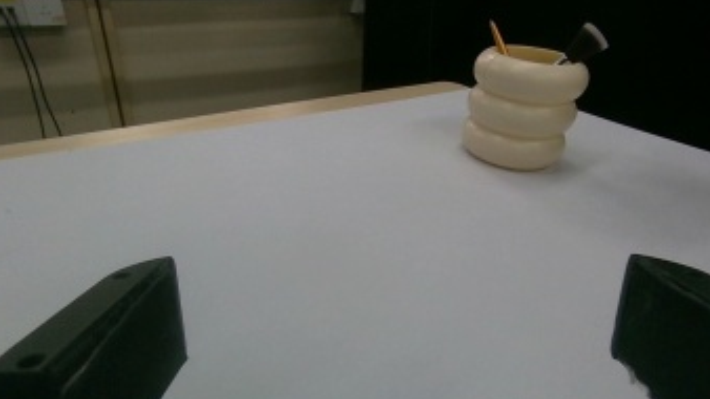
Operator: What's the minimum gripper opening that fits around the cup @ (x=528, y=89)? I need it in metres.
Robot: 0.098 metres
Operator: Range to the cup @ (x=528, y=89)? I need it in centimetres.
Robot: 39.5 centimetres
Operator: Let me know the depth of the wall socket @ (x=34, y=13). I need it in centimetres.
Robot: 117.1 centimetres
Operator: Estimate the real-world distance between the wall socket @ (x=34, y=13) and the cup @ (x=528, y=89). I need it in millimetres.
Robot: 1329 millimetres
